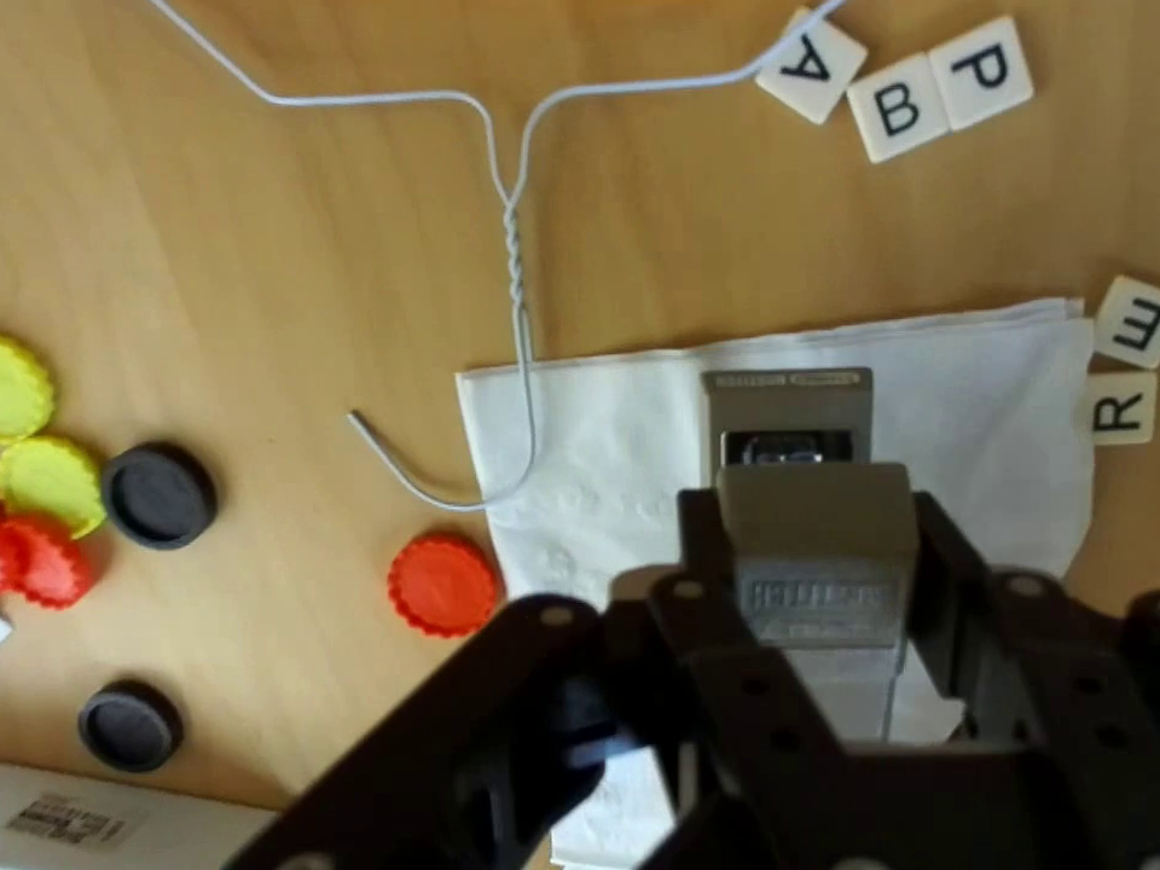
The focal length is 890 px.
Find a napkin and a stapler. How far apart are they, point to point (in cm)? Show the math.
Napkin: pixel (595, 470), depth ≈ 24.4 cm
Stapler: pixel (789, 399), depth ≈ 18.0 cm
Difference in the image plane ≈ 4.7 cm
Depth difference = 24.4 − 18.0 = 6.4 cm
Straight-line distance = √(difference in the image plane² + depth difference²) = √(4.7² + 6.4²) = 7.9 cm
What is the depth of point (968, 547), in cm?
14.1
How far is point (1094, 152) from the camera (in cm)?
20.6
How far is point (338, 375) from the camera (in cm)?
24.8
